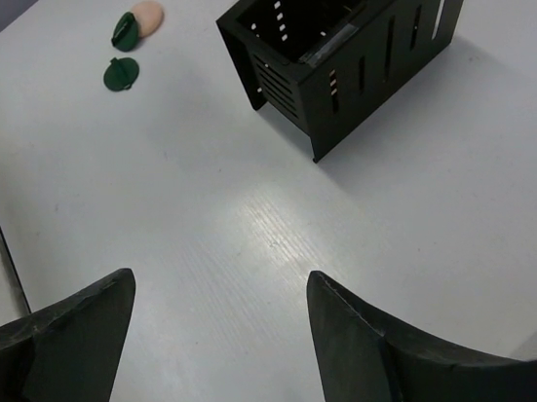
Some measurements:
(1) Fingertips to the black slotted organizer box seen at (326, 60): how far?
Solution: The distance separating the black slotted organizer box from the fingertips is 0.211 m.
